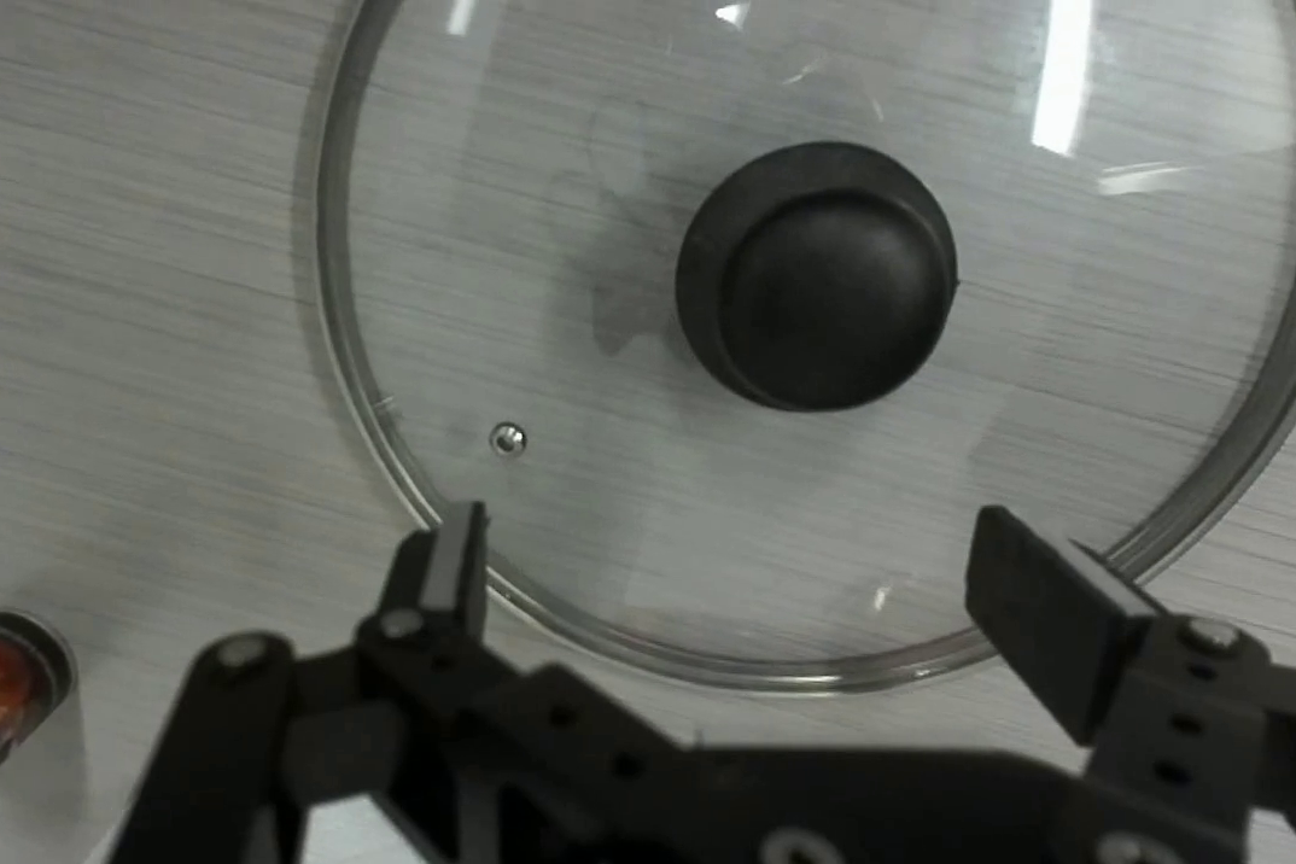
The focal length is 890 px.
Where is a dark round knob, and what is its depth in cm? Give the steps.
Pixel: (816, 278)
Edges: (676, 289), (956, 265)
Apparent size = sqrt((956 - 676)^2 + (289 - 265)^2) = 281 px
Physical size ≈ 5.7 cm
Depth = focal length * physical size / apparent size = 890 * 5.7 / 281 = 18.1 cm
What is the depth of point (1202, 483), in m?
0.234
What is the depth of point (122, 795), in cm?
32.6
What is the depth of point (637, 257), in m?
0.235
